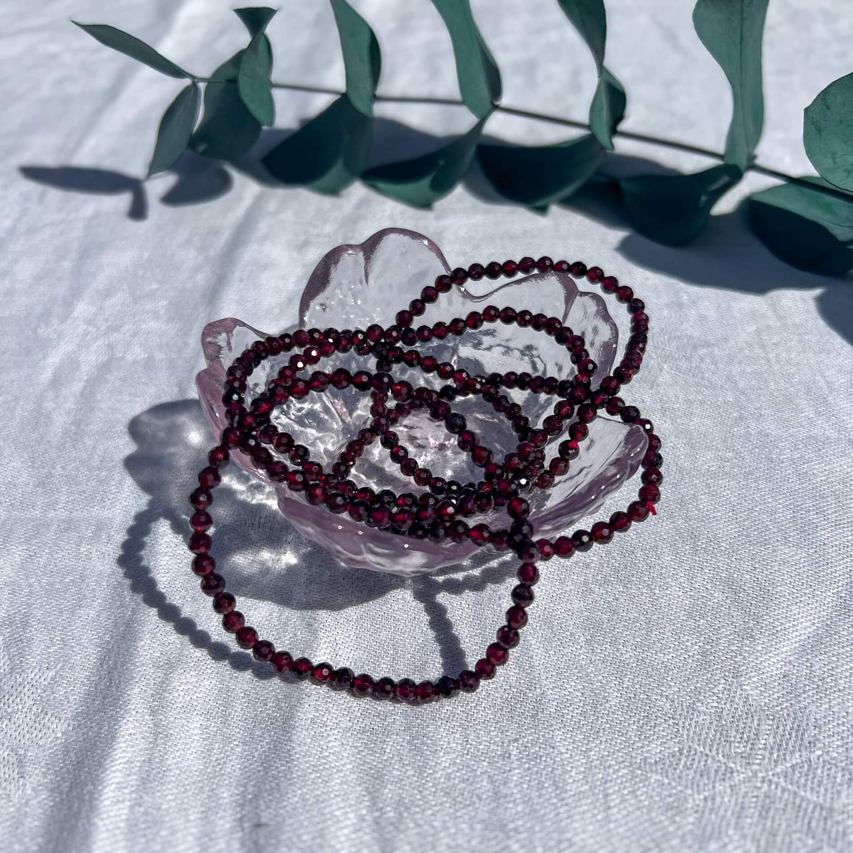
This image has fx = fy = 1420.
width across the lotus-shaped glass bowl located at x=476, y=352:
9 centimeters
the eucalyptus leaf located at x=427, y=172 depth value:
34 centimeters
farther one between the lotus-shaped glass bowl located at x=476, y=352 and the thin plant stem:
the thin plant stem
